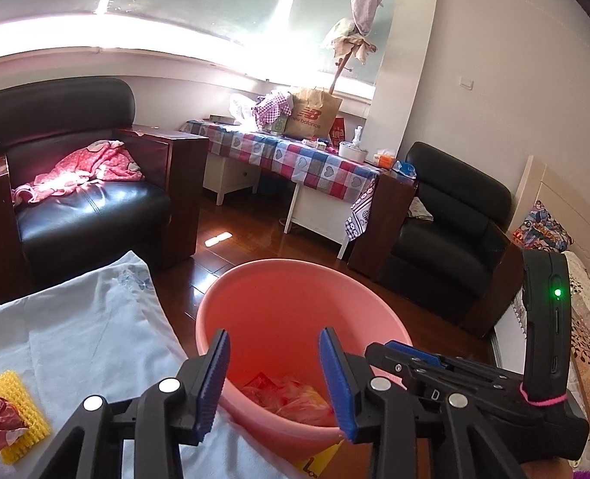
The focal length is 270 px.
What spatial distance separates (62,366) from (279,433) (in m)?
0.207

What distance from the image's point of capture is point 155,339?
0.684ft

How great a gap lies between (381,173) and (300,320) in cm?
114.2

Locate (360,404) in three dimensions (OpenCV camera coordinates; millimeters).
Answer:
(22, 51, 70)

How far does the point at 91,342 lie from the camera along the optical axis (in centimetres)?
18.9

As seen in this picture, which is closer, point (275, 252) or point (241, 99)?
point (275, 252)

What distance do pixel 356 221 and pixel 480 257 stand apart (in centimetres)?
71.5

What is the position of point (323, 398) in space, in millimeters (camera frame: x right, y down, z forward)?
(48, 246, 362)

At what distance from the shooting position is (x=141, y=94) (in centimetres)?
119.3

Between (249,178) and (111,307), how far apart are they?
1.815 meters

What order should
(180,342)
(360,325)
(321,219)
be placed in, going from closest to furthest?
(360,325)
(180,342)
(321,219)

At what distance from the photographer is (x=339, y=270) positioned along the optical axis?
1389 millimetres

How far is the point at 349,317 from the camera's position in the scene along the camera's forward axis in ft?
1.120

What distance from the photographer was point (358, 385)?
78 mm

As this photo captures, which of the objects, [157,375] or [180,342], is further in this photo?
[180,342]

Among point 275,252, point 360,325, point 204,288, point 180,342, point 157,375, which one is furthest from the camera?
point 275,252

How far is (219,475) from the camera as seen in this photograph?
12.7 cm

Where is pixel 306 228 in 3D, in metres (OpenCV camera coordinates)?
(0.071, -0.069, 1.695)

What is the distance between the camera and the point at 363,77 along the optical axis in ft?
5.570

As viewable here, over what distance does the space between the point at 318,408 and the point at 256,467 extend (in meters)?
0.237

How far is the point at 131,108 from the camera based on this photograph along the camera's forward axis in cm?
104.1

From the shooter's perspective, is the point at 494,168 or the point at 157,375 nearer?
the point at 157,375

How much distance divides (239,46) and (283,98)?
2.105ft
